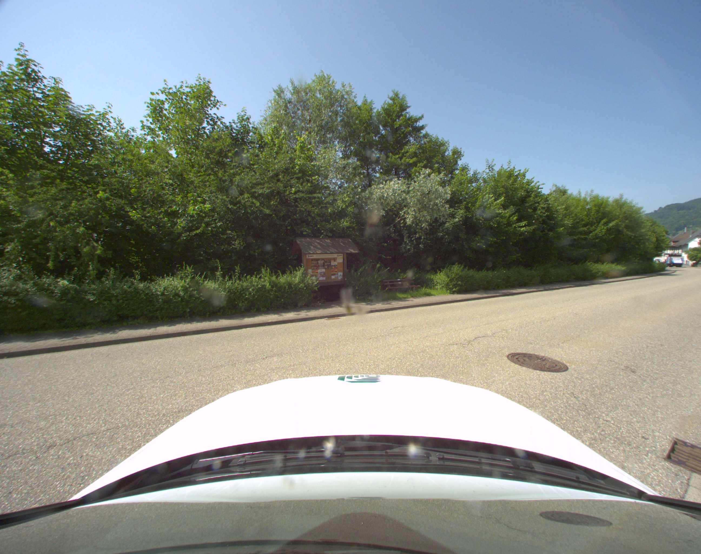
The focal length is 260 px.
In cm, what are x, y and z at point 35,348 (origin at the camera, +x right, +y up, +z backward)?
(-606, -136, -497)

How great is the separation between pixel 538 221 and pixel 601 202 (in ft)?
60.6

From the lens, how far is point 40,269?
23.5ft

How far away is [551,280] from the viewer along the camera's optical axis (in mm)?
19225

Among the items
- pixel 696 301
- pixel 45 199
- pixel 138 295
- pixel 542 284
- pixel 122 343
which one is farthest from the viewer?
pixel 542 284

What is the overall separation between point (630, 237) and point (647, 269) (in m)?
5.32

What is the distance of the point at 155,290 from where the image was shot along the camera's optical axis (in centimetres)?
709

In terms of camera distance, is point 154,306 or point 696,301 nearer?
point 154,306

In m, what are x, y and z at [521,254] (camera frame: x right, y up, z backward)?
(13.20, 1.64, -20.82)

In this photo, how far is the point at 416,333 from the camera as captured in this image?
5965 millimetres

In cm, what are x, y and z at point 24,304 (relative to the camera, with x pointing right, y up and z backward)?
(-732, -63, -580)

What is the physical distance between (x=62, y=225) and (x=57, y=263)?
126 cm

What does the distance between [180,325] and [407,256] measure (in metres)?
12.6

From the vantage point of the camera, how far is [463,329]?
20.2 feet

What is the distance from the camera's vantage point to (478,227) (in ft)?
51.8

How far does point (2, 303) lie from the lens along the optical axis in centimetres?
565

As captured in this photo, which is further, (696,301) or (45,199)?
(696,301)

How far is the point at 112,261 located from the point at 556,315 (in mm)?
13891

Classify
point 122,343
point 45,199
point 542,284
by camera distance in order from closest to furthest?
1. point 122,343
2. point 45,199
3. point 542,284

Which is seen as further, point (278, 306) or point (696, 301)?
point (696, 301)

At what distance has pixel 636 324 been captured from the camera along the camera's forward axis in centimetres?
680

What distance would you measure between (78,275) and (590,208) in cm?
4179

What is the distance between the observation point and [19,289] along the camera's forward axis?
5777mm
